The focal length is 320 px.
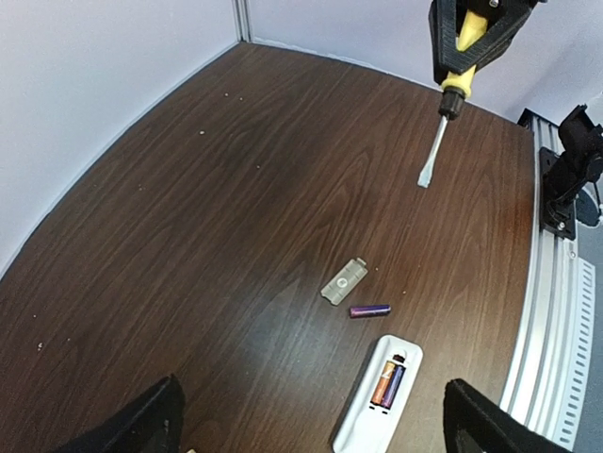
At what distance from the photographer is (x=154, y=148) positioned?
478 mm

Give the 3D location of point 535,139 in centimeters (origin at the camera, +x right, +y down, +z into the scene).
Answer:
(44.5, -19.0, 49.8)

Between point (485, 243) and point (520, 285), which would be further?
point (485, 243)

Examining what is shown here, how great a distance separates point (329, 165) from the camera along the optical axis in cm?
44.8

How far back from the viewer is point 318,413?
0.923 ft

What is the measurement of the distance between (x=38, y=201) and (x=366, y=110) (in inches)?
23.57

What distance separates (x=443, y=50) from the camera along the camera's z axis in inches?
6.34

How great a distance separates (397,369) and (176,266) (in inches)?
10.94

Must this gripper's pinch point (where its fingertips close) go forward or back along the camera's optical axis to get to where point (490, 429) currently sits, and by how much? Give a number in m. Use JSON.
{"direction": "back", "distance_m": 0.032}

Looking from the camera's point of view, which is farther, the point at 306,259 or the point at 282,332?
the point at 306,259

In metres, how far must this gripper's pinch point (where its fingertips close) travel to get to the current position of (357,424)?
0.21

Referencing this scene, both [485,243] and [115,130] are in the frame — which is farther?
[115,130]

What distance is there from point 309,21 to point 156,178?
0.49 meters

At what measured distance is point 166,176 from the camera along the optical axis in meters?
0.45

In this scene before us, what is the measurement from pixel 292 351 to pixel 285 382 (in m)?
0.03

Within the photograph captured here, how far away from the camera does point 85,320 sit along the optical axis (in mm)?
325

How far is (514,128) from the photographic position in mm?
511

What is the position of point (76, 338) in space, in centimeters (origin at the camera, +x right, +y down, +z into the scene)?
(-29.4, 12.9, 31.2)

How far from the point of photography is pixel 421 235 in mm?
387

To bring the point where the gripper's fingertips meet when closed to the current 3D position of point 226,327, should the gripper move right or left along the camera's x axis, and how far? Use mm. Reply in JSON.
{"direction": "left", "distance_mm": 92}

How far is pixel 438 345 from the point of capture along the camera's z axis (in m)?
0.31

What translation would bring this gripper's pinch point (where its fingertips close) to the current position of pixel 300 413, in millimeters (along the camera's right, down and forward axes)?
(-11, 123, 188)

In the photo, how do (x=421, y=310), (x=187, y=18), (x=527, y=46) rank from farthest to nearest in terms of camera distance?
1. (x=187, y=18)
2. (x=527, y=46)
3. (x=421, y=310)

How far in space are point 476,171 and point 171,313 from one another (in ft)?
1.56

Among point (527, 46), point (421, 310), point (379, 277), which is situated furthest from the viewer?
point (527, 46)

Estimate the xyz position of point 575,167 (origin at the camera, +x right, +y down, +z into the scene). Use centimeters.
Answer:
(38.4, -9.9, 34.1)

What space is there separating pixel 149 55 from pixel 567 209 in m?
0.80
